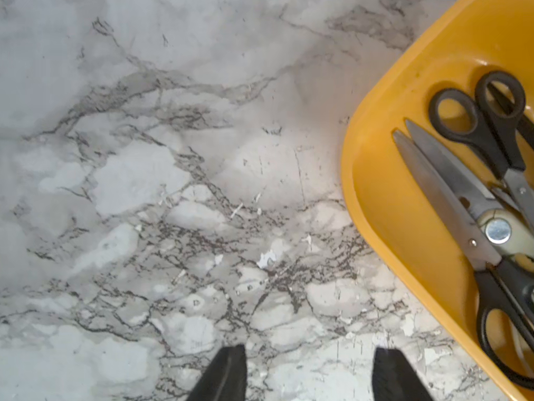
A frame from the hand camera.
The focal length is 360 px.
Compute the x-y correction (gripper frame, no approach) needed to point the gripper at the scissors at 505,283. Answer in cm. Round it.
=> right by 12, down by 7
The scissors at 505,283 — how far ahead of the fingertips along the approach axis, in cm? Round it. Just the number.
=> 10
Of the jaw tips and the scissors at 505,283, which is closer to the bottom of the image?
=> the jaw tips
